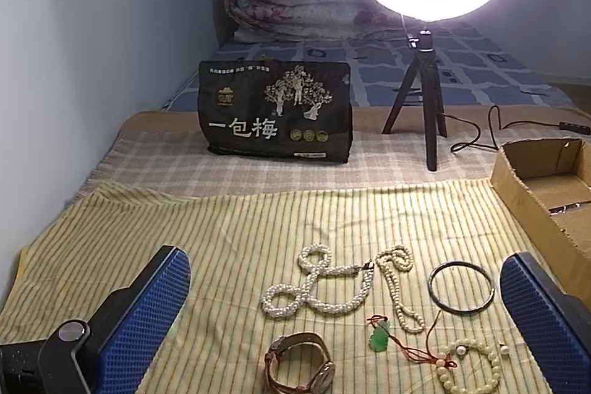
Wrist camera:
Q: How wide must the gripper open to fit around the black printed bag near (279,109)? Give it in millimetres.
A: 143
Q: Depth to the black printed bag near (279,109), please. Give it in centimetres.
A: 55.5
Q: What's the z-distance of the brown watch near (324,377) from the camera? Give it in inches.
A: 10.4
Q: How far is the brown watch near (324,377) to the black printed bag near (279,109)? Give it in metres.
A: 0.383
